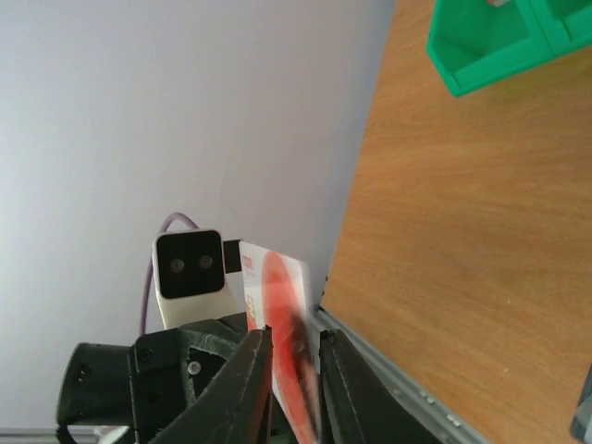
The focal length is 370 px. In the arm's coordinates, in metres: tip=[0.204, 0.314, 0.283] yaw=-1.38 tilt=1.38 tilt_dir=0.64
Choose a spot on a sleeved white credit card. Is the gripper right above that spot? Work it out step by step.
Sleeved white credit card: pixel (274, 277)
Spot straight below the gripper: (298, 348)
Offset right in the picture ≈ -0.004 m
Offset up in the picture ≈ 0.021 m
Picture right, in the arm's axes = (cos(yaw), sin(yaw)) = (cos(-1.38), sin(-1.38)) = (0.190, -0.982)
Picture up, in the arm's axes = (-sin(yaw), cos(yaw)) = (0.982, 0.190)
Move = offset right × picture right + offset up × picture up = -0.004 × (0.190, -0.982) + 0.021 × (0.982, 0.190) = (0.020, 0.008) m
Target = tip + move = (0.204, 0.314) + (0.020, 0.008) = (0.224, 0.322) m
Distance to move = √(0.020² + 0.008²) = 0.022 m
Lined up (within 0.02 m)? 0.022 ≥ 0.02, so no
